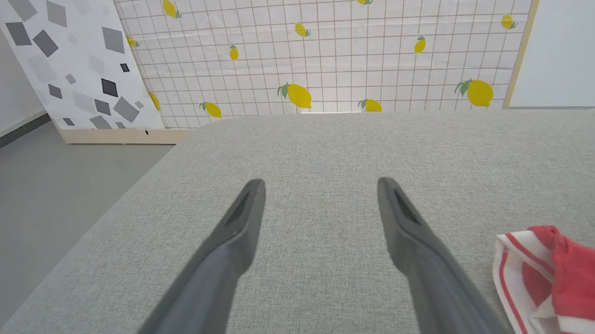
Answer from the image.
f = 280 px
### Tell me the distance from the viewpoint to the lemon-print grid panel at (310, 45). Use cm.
90.3 centimeters

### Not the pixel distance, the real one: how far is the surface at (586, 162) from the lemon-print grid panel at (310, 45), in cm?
78.0 centimeters

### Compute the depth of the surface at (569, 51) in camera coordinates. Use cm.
91.5 centimeters

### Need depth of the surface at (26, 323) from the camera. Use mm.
234 millimeters

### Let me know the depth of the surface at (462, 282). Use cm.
6.2 centimeters

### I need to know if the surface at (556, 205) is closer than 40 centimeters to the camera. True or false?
true

